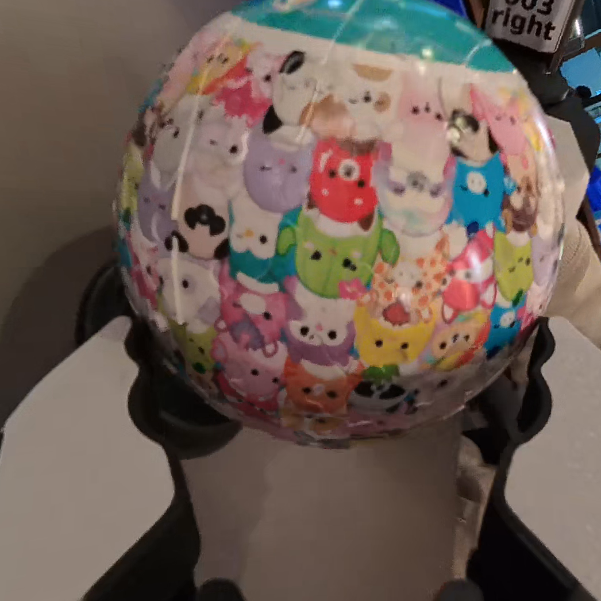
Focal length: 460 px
Input: Where along the depth axis is point (27, 81), counting from the camera?
1: 18.7 centimeters 2: 12.0 centimeters
Output: 1
Input: Tell which is farther away: point (397, 10) or point (138, 83).
1: point (397, 10) 2: point (138, 83)
Output: 2
Input: Distance of point (397, 10) relative to point (27, 81)?
1: 6.8 centimeters 2: 14.8 centimeters
Output: 2
Input: depth of point (372, 597)
1: 8.6 centimeters 2: 25.7 centimeters 3: 44.4 centimeters 4: 14.9 centimeters
Output: 2
Input: distance from point (372, 597) to point (138, 83)?
1: 30.0 centimeters 2: 13.8 centimeters
Output: 1
